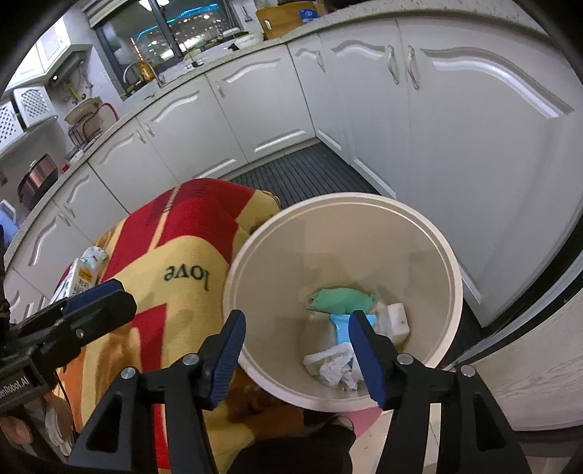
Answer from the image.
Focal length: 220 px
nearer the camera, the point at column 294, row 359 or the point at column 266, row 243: The point at column 266, row 243.
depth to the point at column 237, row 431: 15 cm.
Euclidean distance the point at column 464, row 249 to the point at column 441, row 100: 36 cm.
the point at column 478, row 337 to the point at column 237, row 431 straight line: 64 cm.
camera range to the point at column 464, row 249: 44 cm.
